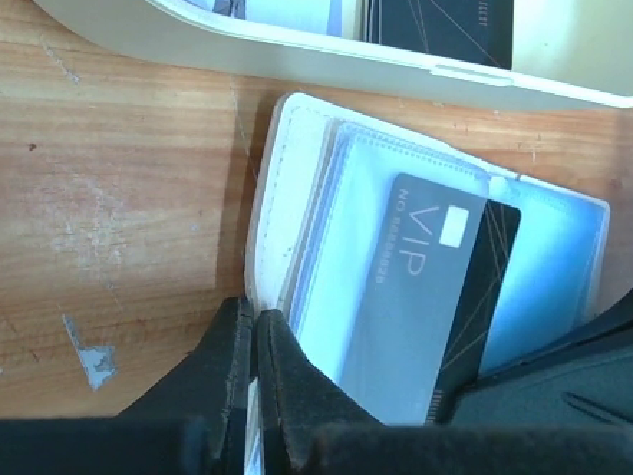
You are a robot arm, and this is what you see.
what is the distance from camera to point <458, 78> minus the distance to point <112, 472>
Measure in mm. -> 98 mm
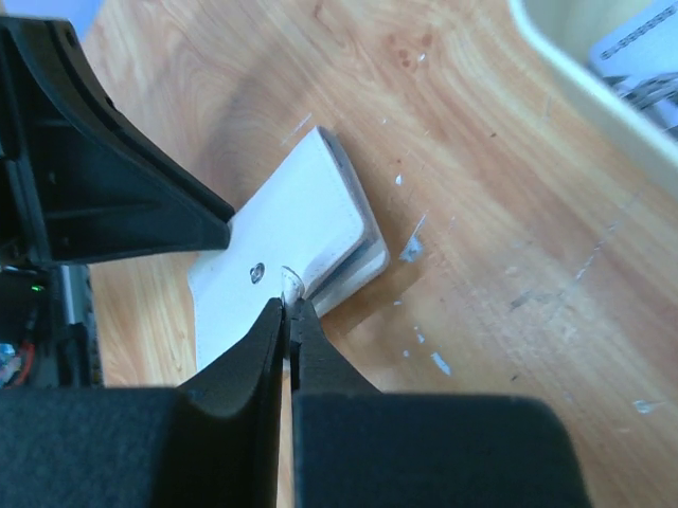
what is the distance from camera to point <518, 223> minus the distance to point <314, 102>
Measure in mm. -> -74 mm
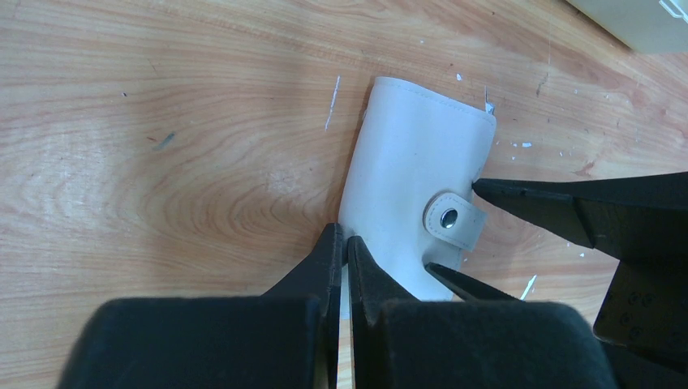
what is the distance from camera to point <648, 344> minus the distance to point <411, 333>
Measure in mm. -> 98 mm
